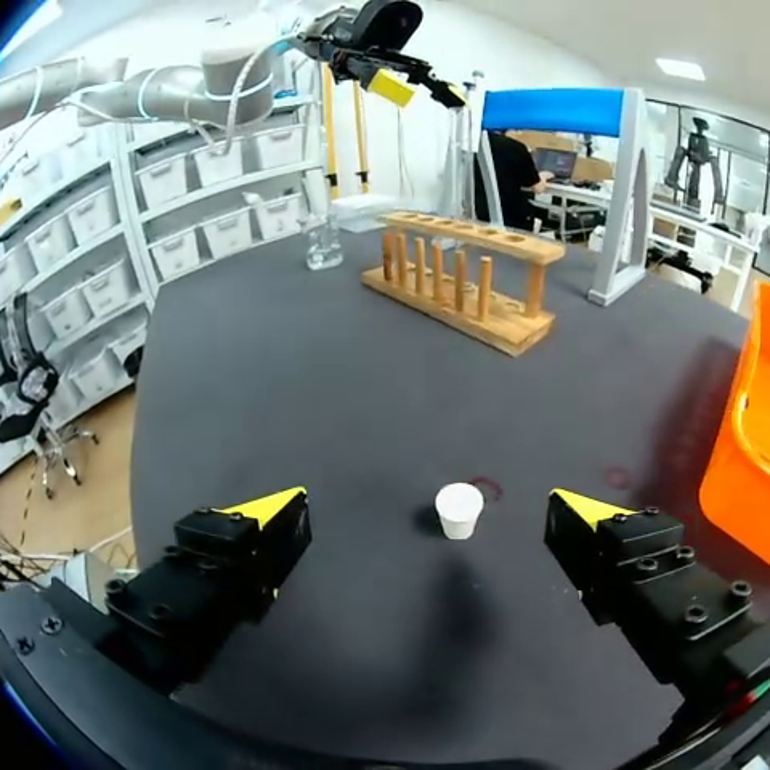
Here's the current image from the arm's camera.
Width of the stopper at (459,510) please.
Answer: Roughly 2.1 centimeters.
